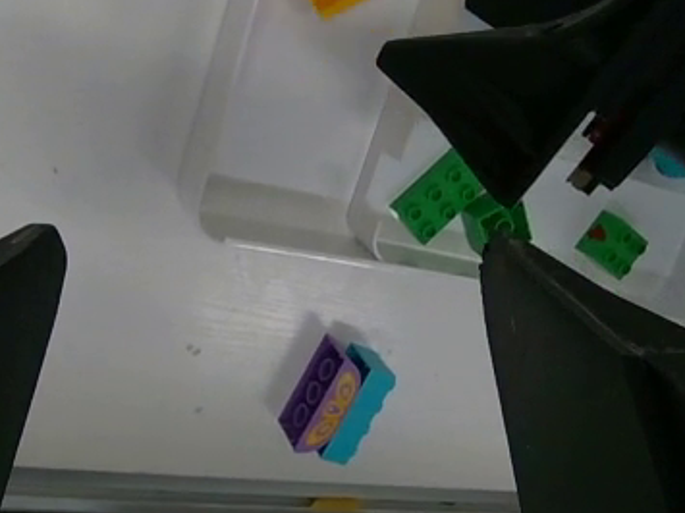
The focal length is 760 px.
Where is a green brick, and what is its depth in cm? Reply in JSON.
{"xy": [483, 218], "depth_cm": 45.2}
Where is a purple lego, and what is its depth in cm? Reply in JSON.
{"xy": [325, 392], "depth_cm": 43.6}
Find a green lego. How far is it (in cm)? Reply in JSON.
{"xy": [608, 243], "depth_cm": 48.5}
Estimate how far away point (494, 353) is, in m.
0.136
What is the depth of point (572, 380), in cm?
9.7
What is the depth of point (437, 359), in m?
0.493
